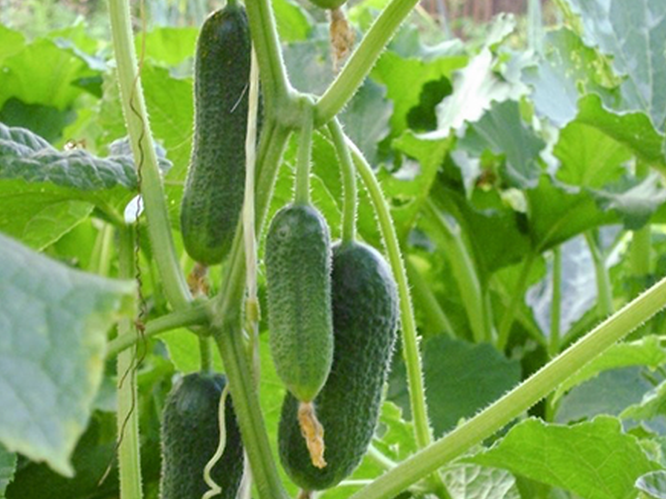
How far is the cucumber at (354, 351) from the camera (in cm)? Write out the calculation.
Endpoints: (382, 256), (304, 491)
True size ≈ 15.8 cm
Size in pixels = sqrt((382 - 304)^2 + (491 - 256)^2) = 248 px
Focal length ≈ 1310 px
Distance from the camera = focal length * true size / size in pixels = 1310 * 15.8 / 248 = 83.5 cm
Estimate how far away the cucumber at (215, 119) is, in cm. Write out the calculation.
Endpoints: (231, 4), (205, 266)
True size ≈ 17.5 cm
Size in pixels = sqrt((231 - 205)^2 + (266 - 4)^2) = 263 px
Distance from the camera = focal length * true size / size in pixels = 1310 * 17.5 / 263 = 87.2 cm
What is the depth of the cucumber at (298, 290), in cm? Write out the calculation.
Endpoints: (297, 202), (303, 402)
True size ≈ 11.6 cm
Size in pixels = sqrt((303 - 297)^2 + (402 - 202)^2) = 200 px
Distance from the camera = focal length * true size / size in pixels = 1310 * 11.6 / 200 = 76.0 cm
